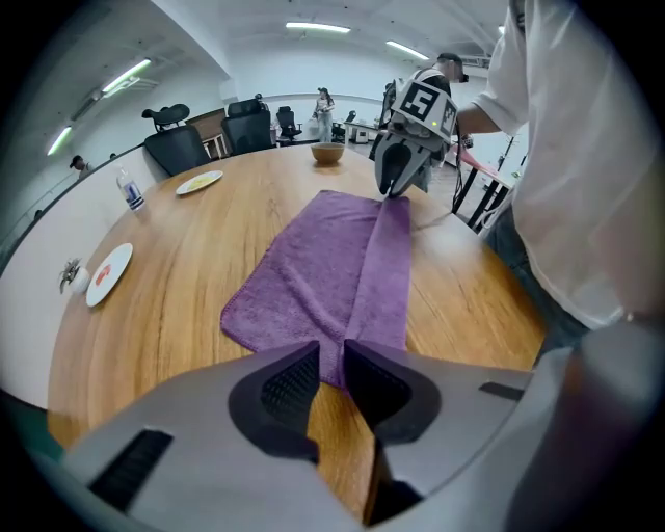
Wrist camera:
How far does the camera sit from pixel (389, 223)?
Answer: Roughly 9.3 inches.
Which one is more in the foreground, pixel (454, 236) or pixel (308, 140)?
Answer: The nearer one is pixel (454, 236).
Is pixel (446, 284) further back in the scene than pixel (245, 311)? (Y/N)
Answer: Y
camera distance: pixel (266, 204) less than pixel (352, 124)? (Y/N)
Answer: Y
